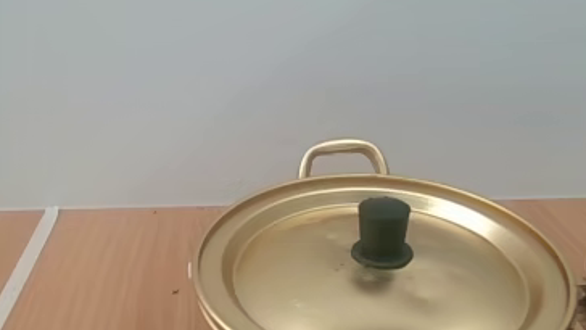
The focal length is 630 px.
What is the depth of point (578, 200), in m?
0.507
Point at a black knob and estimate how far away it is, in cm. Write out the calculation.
Location: (382, 232)
Endpoints: (382, 197), (382, 269)
Span in the image = 269 − 197 = 72 px
Real span ≈ 3.3 cm
Depth = focal length × real span / span in the image = 630 × 3.3 / 72 = 28.9 cm
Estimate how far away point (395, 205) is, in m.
0.281
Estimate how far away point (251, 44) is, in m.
0.434
